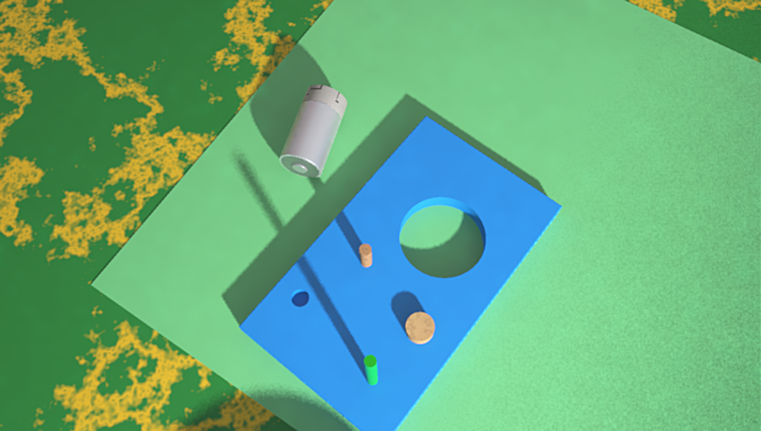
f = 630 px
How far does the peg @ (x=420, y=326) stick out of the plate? 0.7 centimeters
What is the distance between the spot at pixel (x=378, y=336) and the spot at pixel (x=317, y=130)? 12.2 centimeters
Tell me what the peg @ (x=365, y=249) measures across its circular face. 0.6 centimeters
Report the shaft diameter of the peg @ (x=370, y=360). 0.6 centimeters
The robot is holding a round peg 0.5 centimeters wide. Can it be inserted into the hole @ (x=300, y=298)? yep
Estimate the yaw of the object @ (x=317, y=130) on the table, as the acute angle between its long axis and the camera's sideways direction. 73 deg
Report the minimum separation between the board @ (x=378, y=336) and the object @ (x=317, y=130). 2.4 centimeters
